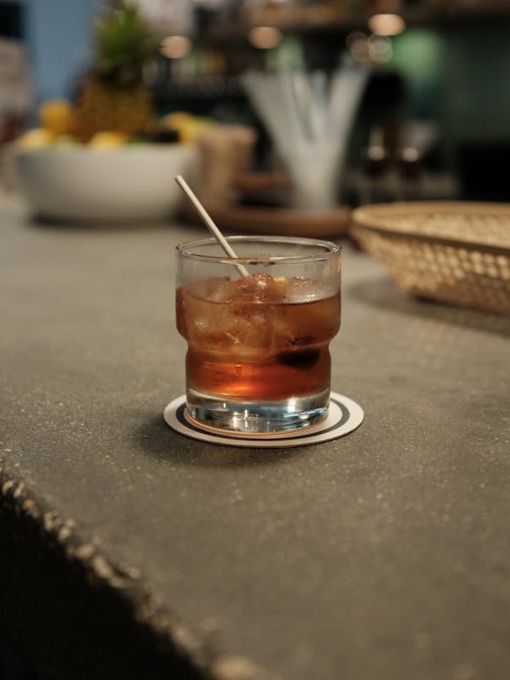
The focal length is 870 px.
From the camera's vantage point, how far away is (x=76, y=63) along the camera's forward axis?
6.26 m

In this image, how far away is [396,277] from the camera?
958 mm

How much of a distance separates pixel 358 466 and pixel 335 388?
170 mm

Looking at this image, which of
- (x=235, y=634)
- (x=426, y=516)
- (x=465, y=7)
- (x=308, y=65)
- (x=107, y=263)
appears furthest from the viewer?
(x=308, y=65)

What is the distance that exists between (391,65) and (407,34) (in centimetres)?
18

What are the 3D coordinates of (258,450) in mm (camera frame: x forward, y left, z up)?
(540, -2, -69)

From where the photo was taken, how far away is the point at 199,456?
0.53 m

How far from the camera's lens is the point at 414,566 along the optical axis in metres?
0.40

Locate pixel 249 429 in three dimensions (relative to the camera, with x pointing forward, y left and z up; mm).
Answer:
(565, 3, -58)

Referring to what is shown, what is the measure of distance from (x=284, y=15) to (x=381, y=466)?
4.60 metres

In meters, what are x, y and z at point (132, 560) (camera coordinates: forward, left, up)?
(0.40, 0.06, -0.10)

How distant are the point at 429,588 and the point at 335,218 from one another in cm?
108

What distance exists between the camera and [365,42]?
4773 millimetres

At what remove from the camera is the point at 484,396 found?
65 centimetres

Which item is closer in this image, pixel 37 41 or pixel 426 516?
pixel 426 516

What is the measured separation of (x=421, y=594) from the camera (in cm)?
37

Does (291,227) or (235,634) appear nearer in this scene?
(235,634)

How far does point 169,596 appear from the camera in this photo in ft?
1.21

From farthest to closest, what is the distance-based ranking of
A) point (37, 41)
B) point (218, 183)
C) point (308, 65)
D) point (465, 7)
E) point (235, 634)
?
point (37, 41) > point (308, 65) > point (465, 7) > point (218, 183) > point (235, 634)

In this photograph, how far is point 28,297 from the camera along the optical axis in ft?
3.35

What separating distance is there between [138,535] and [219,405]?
157 mm

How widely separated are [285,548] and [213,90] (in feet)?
16.8

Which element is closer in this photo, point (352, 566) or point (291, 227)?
point (352, 566)
